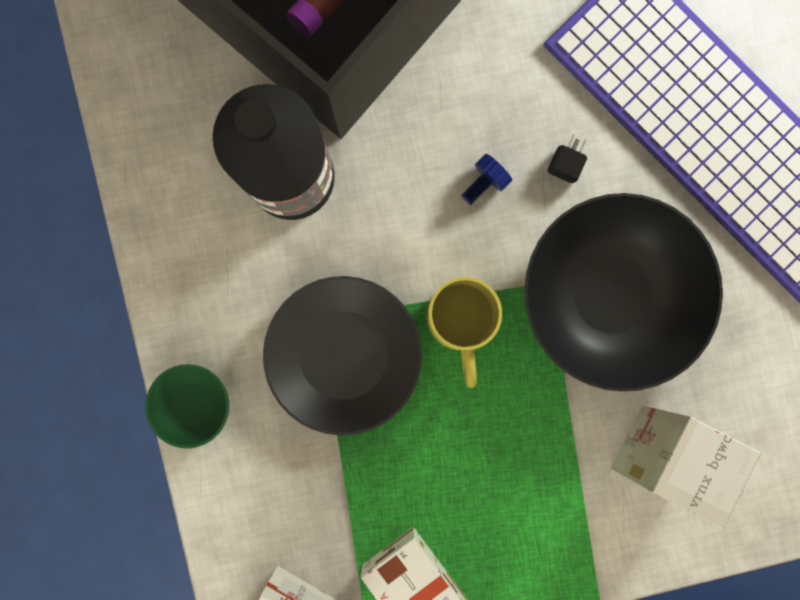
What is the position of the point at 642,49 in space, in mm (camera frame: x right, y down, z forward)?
(244, -252, 1223)

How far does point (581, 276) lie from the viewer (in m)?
1.22

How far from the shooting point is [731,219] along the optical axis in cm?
121.6

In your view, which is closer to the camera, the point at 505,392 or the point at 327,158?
the point at 327,158

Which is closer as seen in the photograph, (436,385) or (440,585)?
(440,585)

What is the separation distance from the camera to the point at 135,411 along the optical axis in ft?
6.85

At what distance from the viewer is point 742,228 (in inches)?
47.84

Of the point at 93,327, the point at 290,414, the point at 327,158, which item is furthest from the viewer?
the point at 93,327

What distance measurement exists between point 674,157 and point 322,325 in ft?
1.28

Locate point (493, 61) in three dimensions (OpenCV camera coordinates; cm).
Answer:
(9.5, -24.3, 123.6)

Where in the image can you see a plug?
(568, 162)

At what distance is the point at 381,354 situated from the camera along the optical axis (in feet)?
4.00

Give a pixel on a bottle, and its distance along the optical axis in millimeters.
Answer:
(274, 151), 957 millimeters

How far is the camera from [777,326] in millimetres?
1225

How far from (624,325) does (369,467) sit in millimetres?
293

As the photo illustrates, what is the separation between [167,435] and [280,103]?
1.300 ft

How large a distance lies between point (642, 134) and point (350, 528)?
19.37 inches

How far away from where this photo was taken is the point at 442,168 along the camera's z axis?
1.23m

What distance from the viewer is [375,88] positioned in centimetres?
118.6
